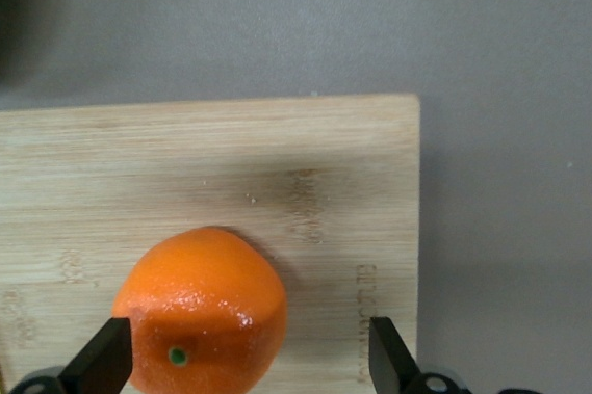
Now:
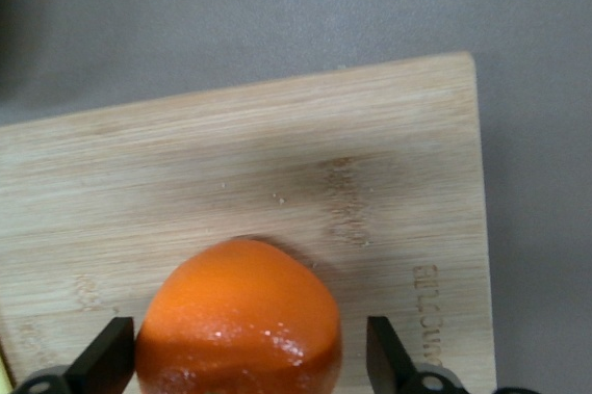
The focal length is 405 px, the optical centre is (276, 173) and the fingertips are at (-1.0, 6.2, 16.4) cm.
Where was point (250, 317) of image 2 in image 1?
[213, 288]
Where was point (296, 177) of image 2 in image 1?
[267, 181]
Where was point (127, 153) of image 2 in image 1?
[123, 146]
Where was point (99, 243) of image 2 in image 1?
[88, 223]
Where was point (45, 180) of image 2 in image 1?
[44, 163]
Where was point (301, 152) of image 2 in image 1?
[273, 161]
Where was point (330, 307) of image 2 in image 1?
[278, 288]
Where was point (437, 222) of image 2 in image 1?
[379, 230]
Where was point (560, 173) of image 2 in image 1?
[480, 197]
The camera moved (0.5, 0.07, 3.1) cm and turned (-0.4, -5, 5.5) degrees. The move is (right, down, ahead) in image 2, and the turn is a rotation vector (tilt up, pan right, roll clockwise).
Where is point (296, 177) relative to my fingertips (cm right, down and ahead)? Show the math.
In image 1: (267, 181)
Lens distortion: small
Corrected for the turn = (267, 181) rotated by (0.4, 5, -5.5) degrees = (303, 177)
Disparity in x = 303 − 296 = 7 px, too small to triangulate
Estimated depth ≈ 16.8 cm
Right of the camera = (x − centre x) × depth ÷ focal length = (296 − 276) × 16.8 ÷ 405 = 0.8 cm
Down from the camera = (y − centre y) × depth ÷ focal length = (177 − 173) × 16.8 ÷ 405 = 0.2 cm
From the fingertips = (right, down, depth) − fingertips = (0.8, 0.2, 16.8) − (-1.0, 6.2, 16.4) = (1.8, -6.0, 0.4) cm
Between the fingers? no
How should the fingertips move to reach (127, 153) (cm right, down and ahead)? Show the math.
In image 1: (123, 146)
Lens distortion: small
Corrected for the turn = (123, 146) rotated by (0.4, 5, -5.5) degrees = (160, 157)
Disparity in x = 160 − 127 = 33 px
Pixels from centre = 160 − 276 = -116 px
Depth = (focal length × move right − pixels from centre × move ahead) ÷ disparity = (405 × 0.5 − (-116) × 3.1) ÷ 33 = (202.5 − (-359.6)) ÷ 33 = 562.1 ÷ 33 = 17.0 cm
Right of the camera = (x − centre x) × depth ÷ focal length = (127 − 276) × 17.0 ÷ 405 = -6.3 cm
Down from the camera = (y − centre y) × depth ÷ focal length = (153 − 173) × 17.0 ÷ 405 = -0.8 cm
From the fingertips = (right, down, depth) − fingertips = (-6.3, -0.8, 17.0) − (-1.0, 6.2, 16.4) = (-5.3, -7.0, 0.6) cm
Between the fingers? no
